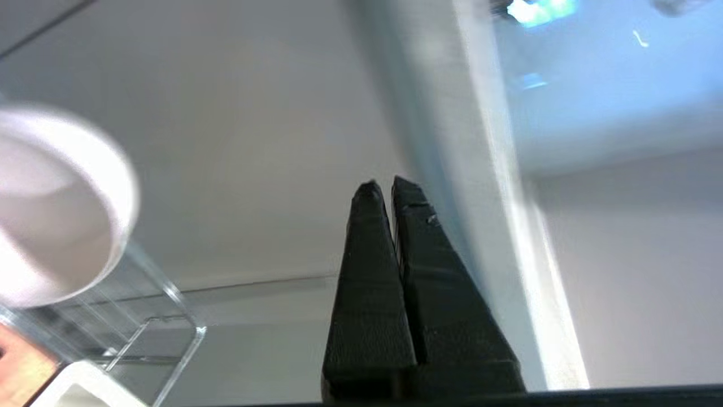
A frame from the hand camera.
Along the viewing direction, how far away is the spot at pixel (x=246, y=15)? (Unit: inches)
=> 10.1 inches
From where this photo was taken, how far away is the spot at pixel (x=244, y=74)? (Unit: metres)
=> 0.285 metres
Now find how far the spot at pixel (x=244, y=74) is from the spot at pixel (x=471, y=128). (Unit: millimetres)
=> 177 millimetres
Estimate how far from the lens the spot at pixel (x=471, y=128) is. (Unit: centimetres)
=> 26.4 centimetres
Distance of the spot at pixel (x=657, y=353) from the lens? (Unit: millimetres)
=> 493 millimetres
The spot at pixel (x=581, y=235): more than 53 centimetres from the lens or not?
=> yes
